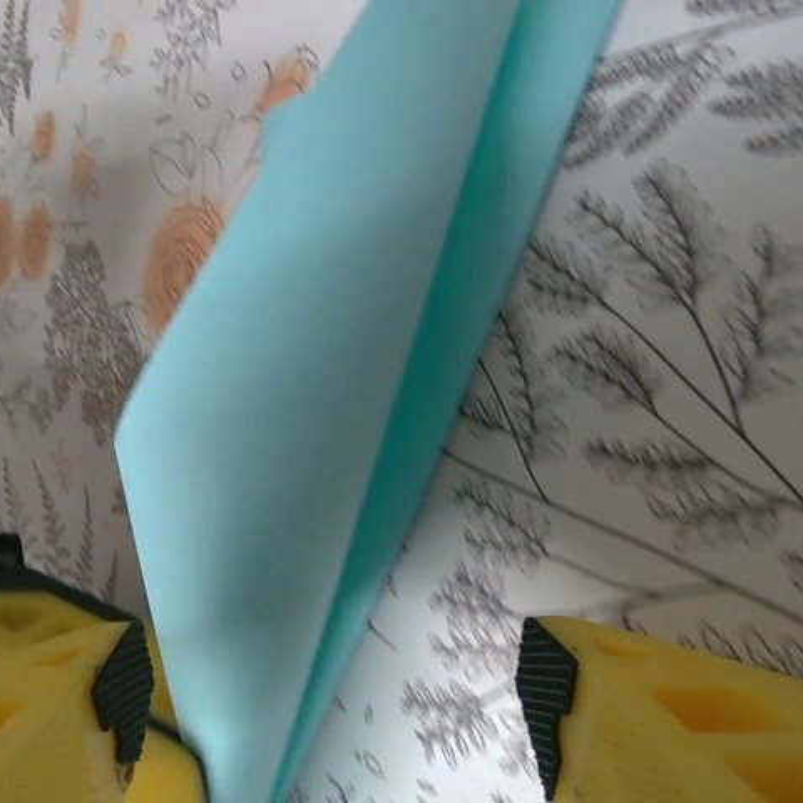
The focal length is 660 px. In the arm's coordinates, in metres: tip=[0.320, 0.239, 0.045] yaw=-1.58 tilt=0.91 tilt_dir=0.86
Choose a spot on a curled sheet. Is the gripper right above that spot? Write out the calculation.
Curled sheet: pixel (444, 91)
Spot straight below the gripper: (462, 610)
Error right in the picture ≈ 0.013 m (measured in the arm's xy plane; from this camera angle, the point appears left of the landing spot)
Error up in the picture ≈ 0.084 m
Picture right, in the arm's axes = (cos(yaw), sin(yaw)) = (cos(-1.58), sin(-1.58)) = (-0.009, -1.000)
Picture up, in the arm's axes = (-sin(yaw), cos(yaw)) = (1.000, -0.009)
Move = error right × picture right + error up × picture up = 0.013 × (-0.009, -1.000) + 0.084 × (1.000, -0.009) = (0.084, -0.014) m
Target = tip + move = (0.320, 0.239) + (0.084, -0.014) = (0.404, 0.225) m
Distance to move = √(0.084² + (-0.014)²) = 0.085 m
Lined up (within 0.02 m)? 0.085 ≥ 0.02, so no
